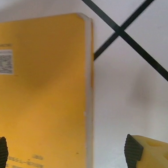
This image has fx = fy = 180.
How far must the end effector move forward until its tips are level with the book at (17, 106)?
Answer: 0.040 m
Which way is the book at (17, 106), left or right of the gripper jaws?
Answer: left
